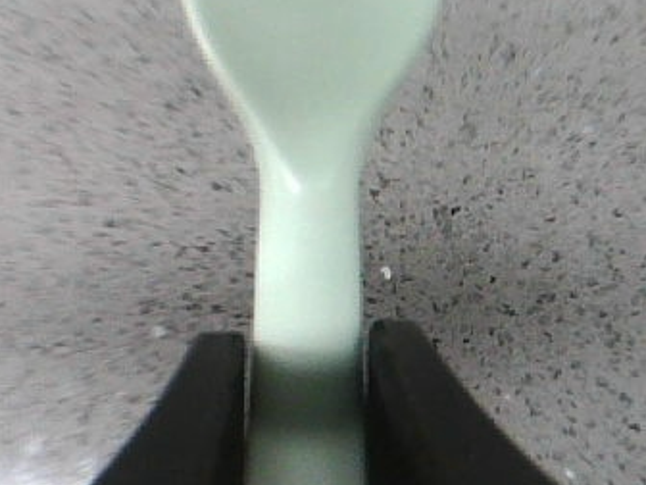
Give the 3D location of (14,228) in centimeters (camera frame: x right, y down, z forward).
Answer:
(-8.6, -0.4, 26.7)

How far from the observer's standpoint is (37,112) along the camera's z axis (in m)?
0.269

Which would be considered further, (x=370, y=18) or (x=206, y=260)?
(x=206, y=260)

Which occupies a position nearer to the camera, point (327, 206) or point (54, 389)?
point (327, 206)

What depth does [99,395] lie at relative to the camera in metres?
0.265

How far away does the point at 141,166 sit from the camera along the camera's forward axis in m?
0.269

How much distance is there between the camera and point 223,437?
0.300 feet

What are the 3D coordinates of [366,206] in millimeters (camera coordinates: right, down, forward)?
(12, -10, 269)

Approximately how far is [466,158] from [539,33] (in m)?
0.043

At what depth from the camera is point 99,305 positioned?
26.6 cm

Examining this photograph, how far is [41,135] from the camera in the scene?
269 millimetres

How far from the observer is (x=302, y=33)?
0.121 metres

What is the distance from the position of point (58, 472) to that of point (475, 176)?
0.140 metres

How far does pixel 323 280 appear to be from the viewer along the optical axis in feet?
0.404

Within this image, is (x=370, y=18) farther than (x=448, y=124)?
No

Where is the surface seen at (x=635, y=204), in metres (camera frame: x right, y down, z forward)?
(0.088, -0.011, 0.270)

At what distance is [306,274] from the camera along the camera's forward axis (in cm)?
12.3

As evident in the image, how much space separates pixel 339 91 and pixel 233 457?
5.0 cm

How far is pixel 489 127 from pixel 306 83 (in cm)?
15.8

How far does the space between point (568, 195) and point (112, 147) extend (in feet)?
0.425

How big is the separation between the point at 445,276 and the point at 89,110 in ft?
0.365
